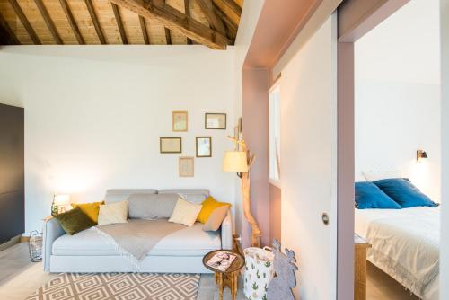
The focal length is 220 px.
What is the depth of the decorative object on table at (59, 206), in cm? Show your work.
Edges: (56, 194), (56, 214)
Actual size ≈ 31.1 cm
Size in the image = 214 − 194 = 20 px
Distance from the camera = focal length × actual size ÷ size in the image = 220 × 31.1 ÷ 20 = 342.1 cm
